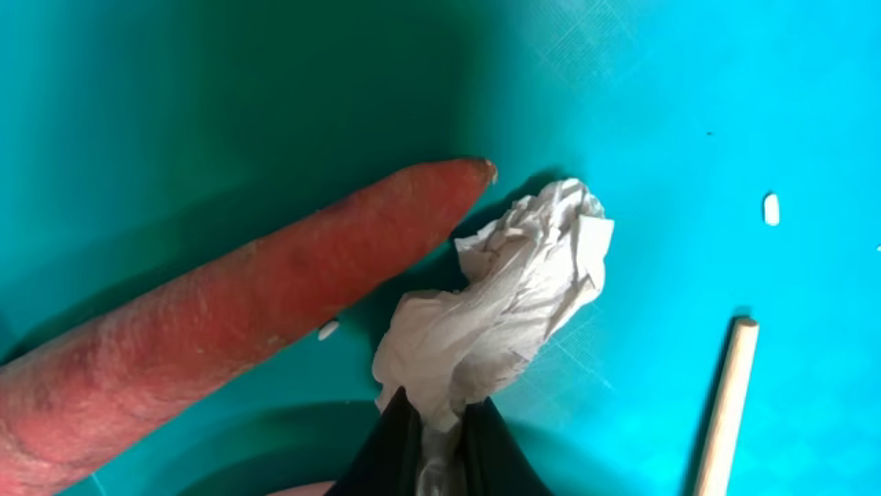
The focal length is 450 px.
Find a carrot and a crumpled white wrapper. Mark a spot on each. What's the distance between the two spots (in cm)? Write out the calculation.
Carrot: pixel (236, 331), depth ~ 7.8 cm
Crumpled white wrapper: pixel (510, 298), depth ~ 8.7 cm
Gap in the image plane ~ 4.9 cm
Depth gap = 8.7 - 7.8 = 0.9 cm
Straight-line distance = sqrt(gap in the image plane**2 + depth gap**2) = sqrt(4.9**2 + 0.9**2) = 5.0 cm
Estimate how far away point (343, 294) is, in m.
0.077
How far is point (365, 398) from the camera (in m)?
0.113
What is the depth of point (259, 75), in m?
0.078
